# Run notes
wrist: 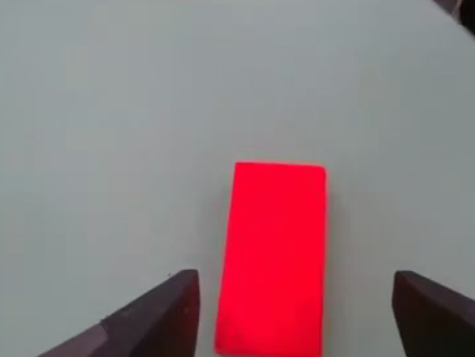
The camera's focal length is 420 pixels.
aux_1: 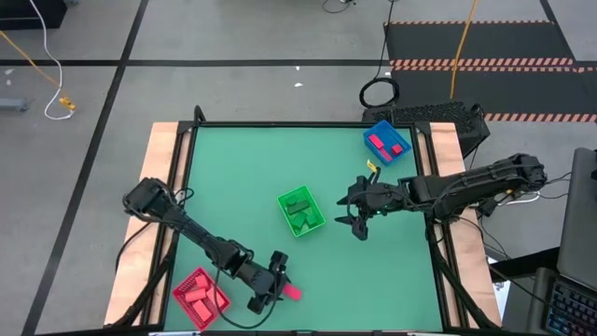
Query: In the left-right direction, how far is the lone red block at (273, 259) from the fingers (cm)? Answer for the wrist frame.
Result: Left by 0.5 centimeters
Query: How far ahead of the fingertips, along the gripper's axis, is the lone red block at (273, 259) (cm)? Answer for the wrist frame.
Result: Approximately 2.4 centimeters
